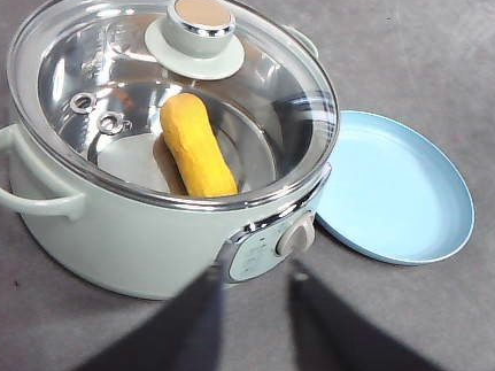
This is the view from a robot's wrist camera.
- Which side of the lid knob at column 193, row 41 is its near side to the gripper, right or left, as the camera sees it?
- right
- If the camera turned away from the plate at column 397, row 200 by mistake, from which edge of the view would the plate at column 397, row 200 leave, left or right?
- right
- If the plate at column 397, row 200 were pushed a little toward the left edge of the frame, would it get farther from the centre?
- no
